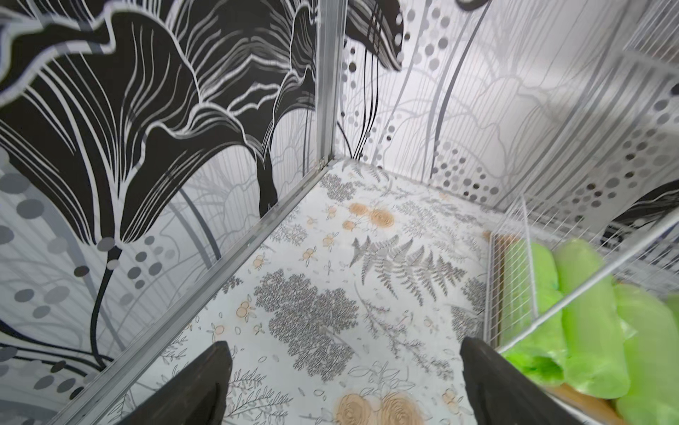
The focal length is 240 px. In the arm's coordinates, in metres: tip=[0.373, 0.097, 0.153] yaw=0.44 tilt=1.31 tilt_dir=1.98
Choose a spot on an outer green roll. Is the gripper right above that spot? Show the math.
Outer green roll: pixel (595, 369)
Where the gripper would land: below the image
Gap right in the image ~ 0.223 m
Gap up in the image ~ 0.030 m
Image right, in the arm's axes = (cos(yaw), sin(yaw)) = (cos(0.44), sin(0.44)) = (0.905, 0.426)
Image up, in the arm's axes = (-sin(yaw), cos(yaw)) = (-0.426, 0.905)
Move = gap right * image right + gap up * image up = 0.223 * (0.905, 0.426) + 0.030 * (-0.426, 0.905) = (0.189, 0.122) m
Target = tip + move = (0.373, 0.097) + (0.189, 0.122) = (0.562, 0.219) m
Length of the move = sqrt(0.189**2 + 0.122**2) = 0.225 m
Lined up (within 0.02 m)? 0.225 >= 0.02, so no
